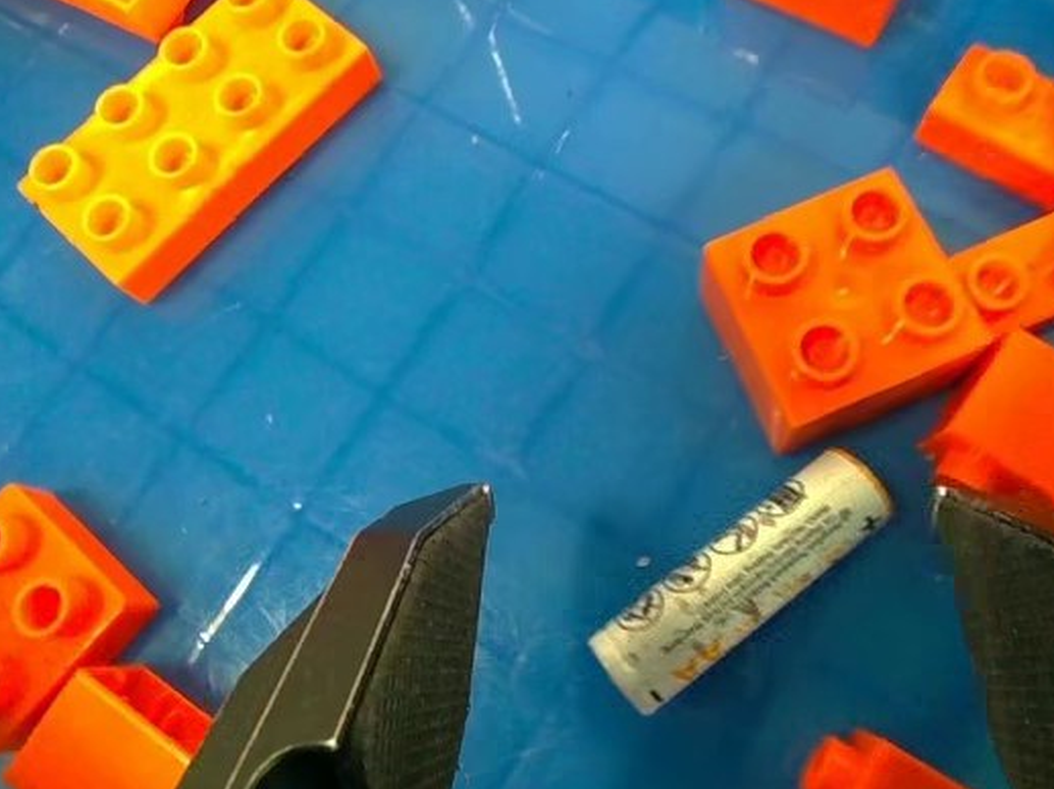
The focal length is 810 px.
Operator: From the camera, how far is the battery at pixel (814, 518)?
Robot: 4.6in
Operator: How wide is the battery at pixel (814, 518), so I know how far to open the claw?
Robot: 0.5in
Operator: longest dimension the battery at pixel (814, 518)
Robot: 1.9in
